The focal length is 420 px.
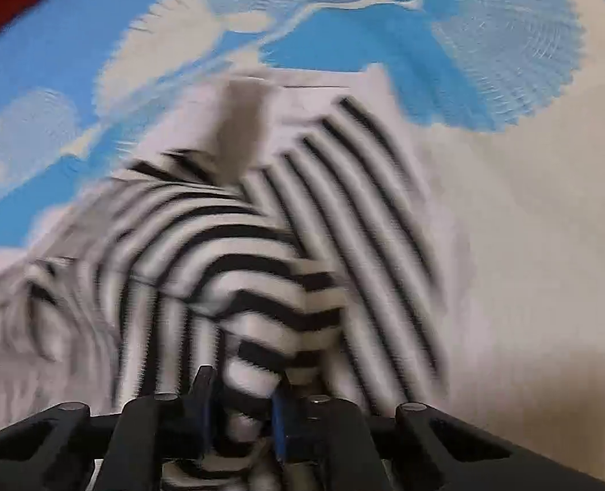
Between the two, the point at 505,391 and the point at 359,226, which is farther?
the point at 359,226

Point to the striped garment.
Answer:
[237, 261]

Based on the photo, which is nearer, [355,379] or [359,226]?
[355,379]

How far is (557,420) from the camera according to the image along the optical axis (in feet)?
0.54

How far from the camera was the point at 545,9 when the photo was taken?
0.868 ft

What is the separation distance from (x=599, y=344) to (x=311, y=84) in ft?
0.78

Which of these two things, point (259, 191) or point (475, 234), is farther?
point (259, 191)

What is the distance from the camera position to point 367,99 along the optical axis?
266mm

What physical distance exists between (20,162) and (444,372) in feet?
1.34

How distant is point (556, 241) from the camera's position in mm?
199

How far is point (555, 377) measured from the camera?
0.17m

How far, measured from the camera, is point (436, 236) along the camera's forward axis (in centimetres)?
21.8

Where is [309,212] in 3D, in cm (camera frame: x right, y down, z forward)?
(0.4, -1.9, 24.2)

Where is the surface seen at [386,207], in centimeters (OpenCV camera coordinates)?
(4.6, -2.1, 23.3)

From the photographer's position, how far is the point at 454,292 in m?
0.20

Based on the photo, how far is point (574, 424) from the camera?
0.526 ft

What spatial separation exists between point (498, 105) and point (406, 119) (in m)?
0.06

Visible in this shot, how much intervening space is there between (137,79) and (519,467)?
0.39 meters
